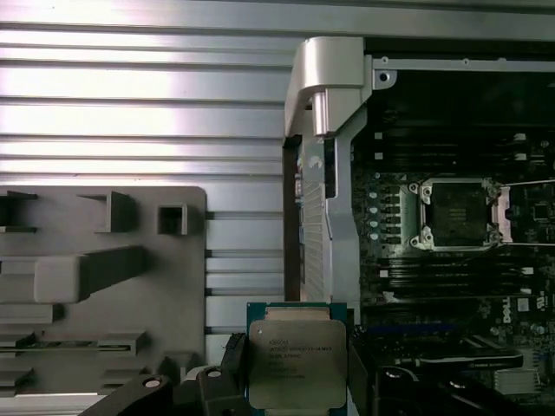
**How far into the scene is the cpu at 295,354, counting from the camera?
(1) 0.149 m
(2) 0.300 m
(3) 0.601 m**
1

**How far into the scene is the surface at 225,263, counting from the camera?
(1) 0.112 m
(2) 0.360 m
(3) 0.644 m
(4) 0.201 m**
2

**How far into the scene is the surface at 231,64, counting from the camera?
(1) 0.368 m
(2) 0.187 m
(3) 0.095 m
(4) 0.725 m**
1

**How far into the scene is the surface at 233,229, counting from the camera?
(1) 0.210 m
(2) 0.362 m
(3) 0.121 m**
2

**How far into the scene is the surface at 141,241, counting from the camera?
(1) 0.351 m
(2) 0.511 m
(3) 0.241 m**
1

**How far into the scene is the socket at 457,214, counting from the camera?
(1) 0.690 m
(2) 0.352 m
(3) 1.354 m**
2

**So how far is the socket at 457,214 from the cpu at 295,354?
(1) 0.277 m
(2) 0.148 m
(3) 0.079 m
(4) 0.518 m**
1

**Depth estimate for the surface at 20,280, please.
(1) 0.758 m
(2) 0.341 m
(3) 0.509 m**
2

